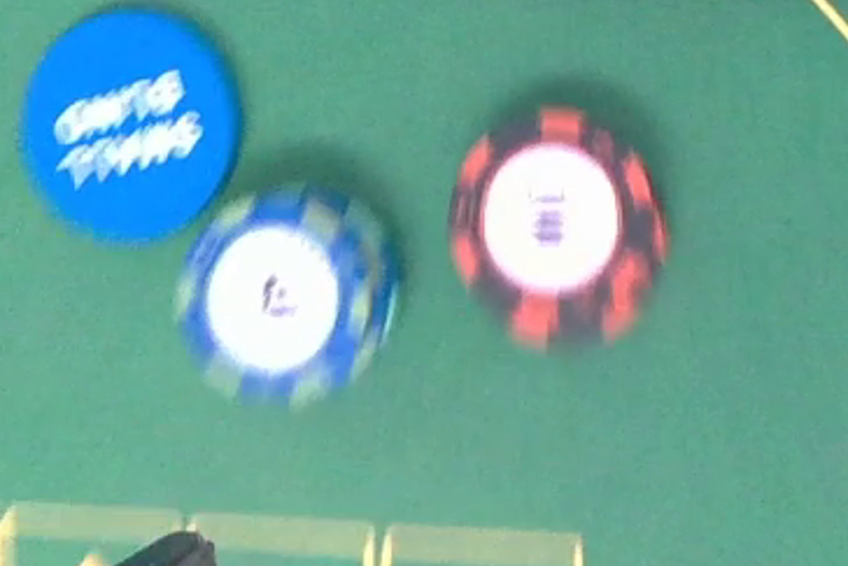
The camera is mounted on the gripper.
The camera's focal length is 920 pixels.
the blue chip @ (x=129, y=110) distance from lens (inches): 7.6
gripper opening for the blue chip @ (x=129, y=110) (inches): 2.0
